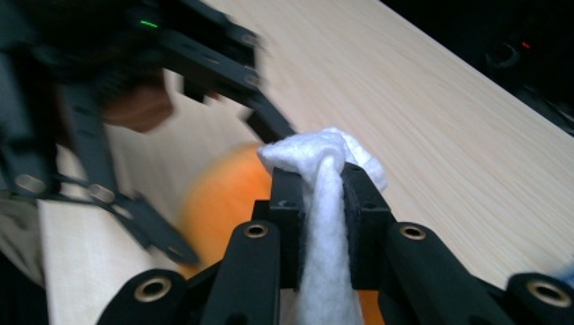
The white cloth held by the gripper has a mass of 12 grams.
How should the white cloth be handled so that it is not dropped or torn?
It should be pinched firmly but gently between both fingers and moved slowly, without being pulled against anything.
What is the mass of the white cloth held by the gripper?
The white cloth has a mass of 12 grams.
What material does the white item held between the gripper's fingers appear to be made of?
It appears to be made of a soft, fibrous fabric.
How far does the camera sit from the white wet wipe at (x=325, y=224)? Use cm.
8.1 cm
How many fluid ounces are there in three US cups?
There are 24 US fluid ounces in three US cups.
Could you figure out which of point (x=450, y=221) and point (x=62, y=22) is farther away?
point (x=450, y=221)
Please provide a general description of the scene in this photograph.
A black gripper in the foreground holds a piece of white cloth above a pale surface with a wood-like grain. A blurry orange object lies behind it, and another black mechanical gripper is visible at the upper left. A dark area occupies the upper right corner.
